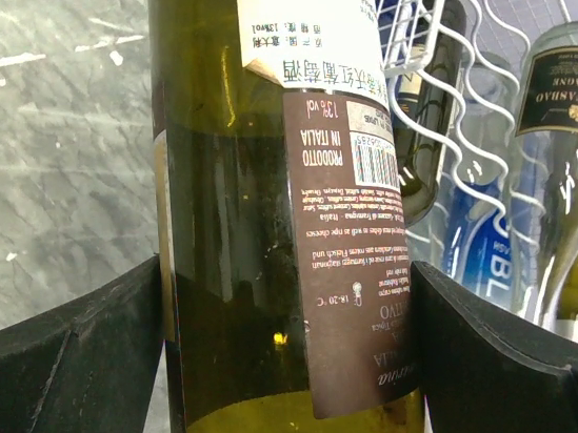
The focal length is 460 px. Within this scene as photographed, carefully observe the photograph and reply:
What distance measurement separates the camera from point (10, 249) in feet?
0.717

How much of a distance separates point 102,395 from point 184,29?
0.090 meters

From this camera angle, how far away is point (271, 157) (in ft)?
0.355

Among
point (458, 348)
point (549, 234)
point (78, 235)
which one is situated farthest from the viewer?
point (549, 234)

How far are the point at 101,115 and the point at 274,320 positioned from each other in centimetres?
19.4

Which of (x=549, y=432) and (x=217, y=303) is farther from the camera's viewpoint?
(x=217, y=303)

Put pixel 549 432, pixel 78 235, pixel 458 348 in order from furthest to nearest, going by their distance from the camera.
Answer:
pixel 78 235, pixel 458 348, pixel 549 432

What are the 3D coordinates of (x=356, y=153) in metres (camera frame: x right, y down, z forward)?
(0.017, -0.016, 0.115)

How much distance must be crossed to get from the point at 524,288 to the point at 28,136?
358 millimetres

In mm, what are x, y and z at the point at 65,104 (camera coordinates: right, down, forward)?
(-114, -58, 238)

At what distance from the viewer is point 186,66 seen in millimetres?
118

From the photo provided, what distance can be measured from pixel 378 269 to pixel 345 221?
0.58 inches

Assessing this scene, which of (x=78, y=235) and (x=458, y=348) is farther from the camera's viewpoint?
(x=78, y=235)

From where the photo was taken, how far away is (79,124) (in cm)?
24.2

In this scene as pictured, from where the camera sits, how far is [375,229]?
0.374 ft

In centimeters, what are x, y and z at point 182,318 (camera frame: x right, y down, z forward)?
(-2.5, 2.5, 11.1)

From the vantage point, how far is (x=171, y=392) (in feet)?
0.380

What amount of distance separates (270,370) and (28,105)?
19.6 cm

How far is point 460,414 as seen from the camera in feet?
0.328

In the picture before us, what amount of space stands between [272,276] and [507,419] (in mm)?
54

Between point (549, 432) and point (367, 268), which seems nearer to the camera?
point (549, 432)

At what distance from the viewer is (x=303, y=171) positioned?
108 millimetres

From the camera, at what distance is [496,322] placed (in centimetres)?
9.1
